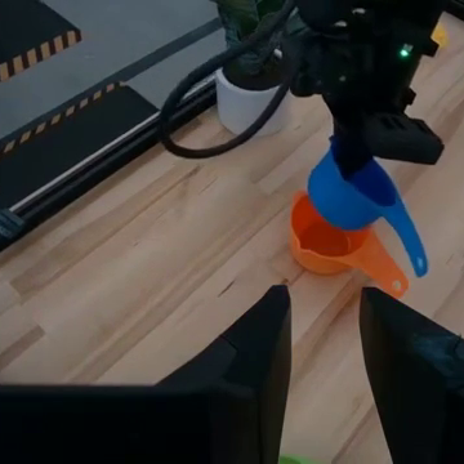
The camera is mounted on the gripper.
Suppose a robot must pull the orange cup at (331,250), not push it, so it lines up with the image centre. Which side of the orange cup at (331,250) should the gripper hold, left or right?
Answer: left
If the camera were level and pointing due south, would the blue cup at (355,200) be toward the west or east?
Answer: west
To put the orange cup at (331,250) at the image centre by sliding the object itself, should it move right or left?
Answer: left
